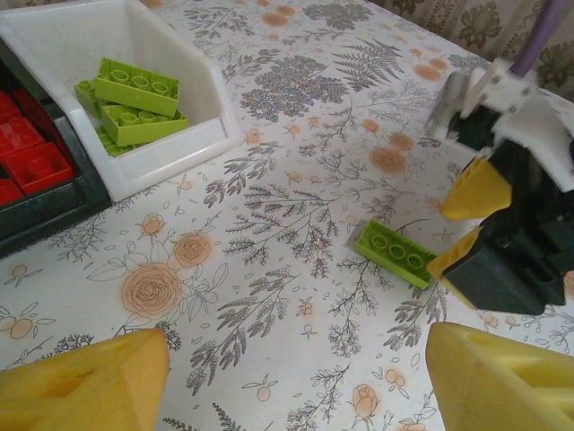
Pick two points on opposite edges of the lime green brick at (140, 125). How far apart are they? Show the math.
Real size ≈ 7.0 cm
Opposite edges: (102, 125), (186, 125)
Apparent size = 186 - 102 = 84 px
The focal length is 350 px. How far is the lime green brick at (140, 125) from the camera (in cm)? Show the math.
Distance = focal length × real size / apparent size = 350 × 7.0 / 84 = 29.2 cm
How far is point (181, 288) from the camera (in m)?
0.248
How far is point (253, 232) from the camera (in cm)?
28.7
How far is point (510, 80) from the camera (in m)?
0.166
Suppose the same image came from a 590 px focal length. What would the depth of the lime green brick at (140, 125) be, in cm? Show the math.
Distance = focal length × real size / apparent size = 590 × 7.0 / 84 = 49.2 cm
